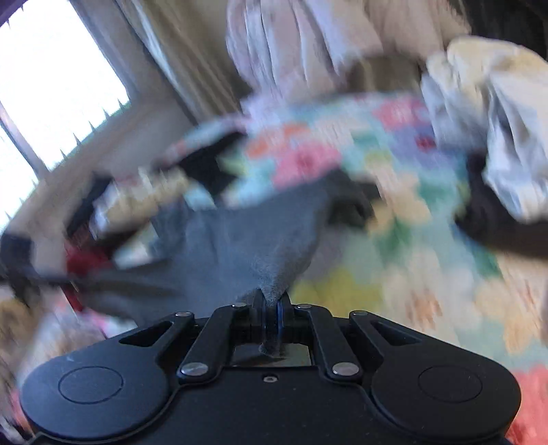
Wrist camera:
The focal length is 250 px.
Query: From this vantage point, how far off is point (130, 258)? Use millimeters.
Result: 585mm
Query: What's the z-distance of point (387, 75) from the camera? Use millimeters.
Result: 702mm
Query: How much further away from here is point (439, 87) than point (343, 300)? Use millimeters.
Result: 61mm
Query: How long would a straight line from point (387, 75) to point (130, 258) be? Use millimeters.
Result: 1014mm
